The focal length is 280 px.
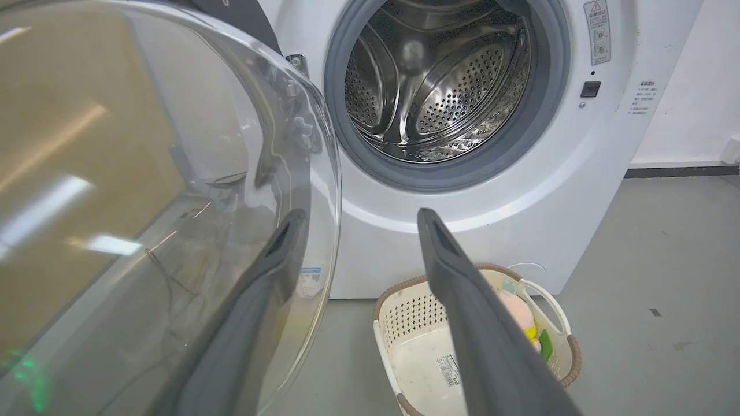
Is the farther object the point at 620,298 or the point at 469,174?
the point at 620,298

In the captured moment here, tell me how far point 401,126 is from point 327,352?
1.987ft

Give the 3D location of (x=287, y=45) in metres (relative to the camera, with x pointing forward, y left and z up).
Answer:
(0.365, 0.105, 0.202)

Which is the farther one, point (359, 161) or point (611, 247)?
point (611, 247)

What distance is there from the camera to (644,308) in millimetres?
609

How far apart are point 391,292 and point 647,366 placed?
1.719 ft

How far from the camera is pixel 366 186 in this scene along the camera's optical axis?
0.494 metres

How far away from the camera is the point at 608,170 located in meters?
0.437

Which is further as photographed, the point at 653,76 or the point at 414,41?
the point at 414,41

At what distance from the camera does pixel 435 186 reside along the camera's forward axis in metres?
0.490

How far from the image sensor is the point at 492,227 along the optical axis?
51.2cm

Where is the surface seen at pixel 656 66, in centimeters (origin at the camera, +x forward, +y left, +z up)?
(34.4, -37.6, 17.6)

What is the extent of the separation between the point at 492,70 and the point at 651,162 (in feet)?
2.674

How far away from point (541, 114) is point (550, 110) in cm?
1.2

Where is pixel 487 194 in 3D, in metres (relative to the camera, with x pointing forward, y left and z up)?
(0.492, -0.209, 0.011)

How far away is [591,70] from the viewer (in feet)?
1.211

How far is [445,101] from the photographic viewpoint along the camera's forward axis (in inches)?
29.05

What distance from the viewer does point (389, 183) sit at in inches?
19.26

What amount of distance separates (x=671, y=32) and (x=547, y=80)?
0.148 meters

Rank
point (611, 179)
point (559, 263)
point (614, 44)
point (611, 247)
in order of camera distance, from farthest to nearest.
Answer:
point (611, 247)
point (559, 263)
point (611, 179)
point (614, 44)

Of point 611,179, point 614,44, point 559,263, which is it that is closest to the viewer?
point 614,44

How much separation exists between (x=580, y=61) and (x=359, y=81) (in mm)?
493

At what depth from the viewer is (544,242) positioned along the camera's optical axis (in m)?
0.531
